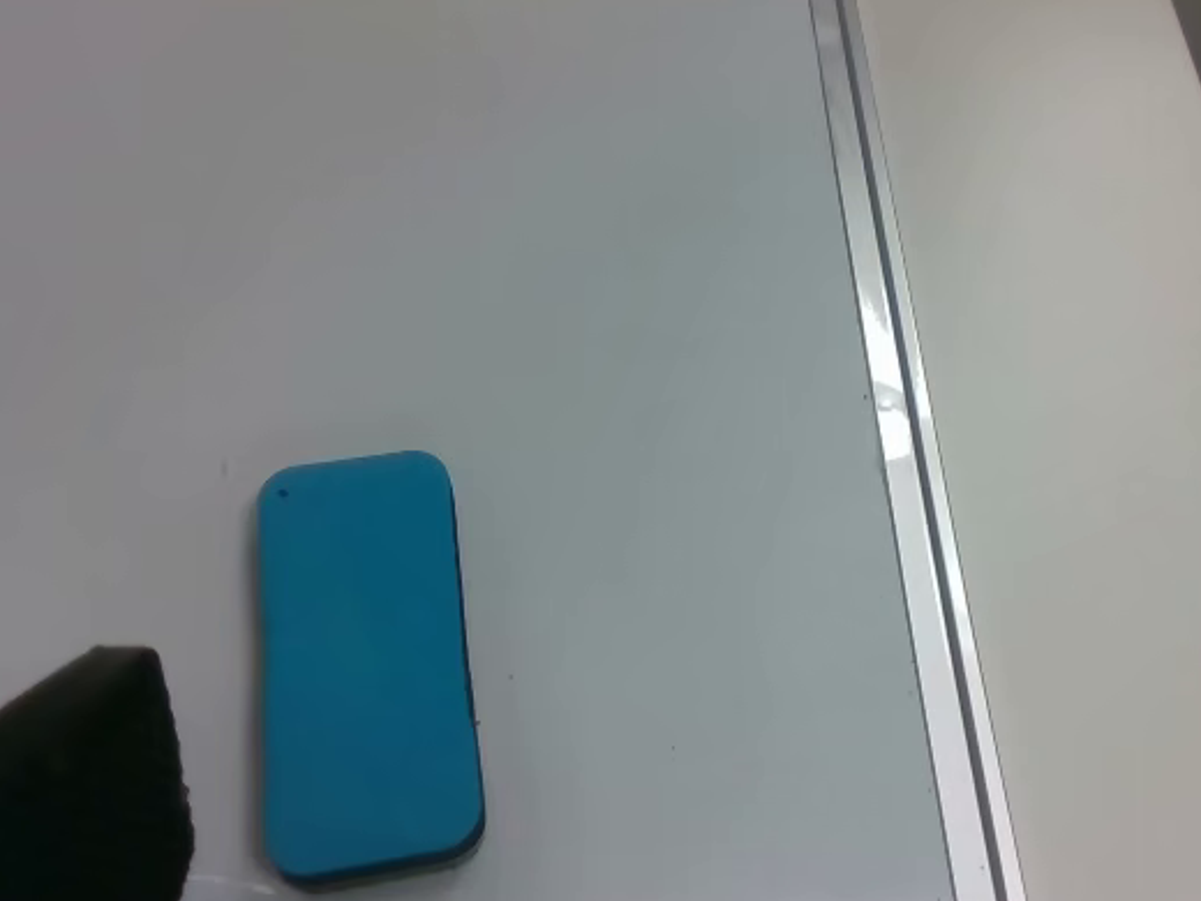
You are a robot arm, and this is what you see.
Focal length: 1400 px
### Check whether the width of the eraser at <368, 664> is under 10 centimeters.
Yes

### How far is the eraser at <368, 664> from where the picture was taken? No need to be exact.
Depth: 15 inches.

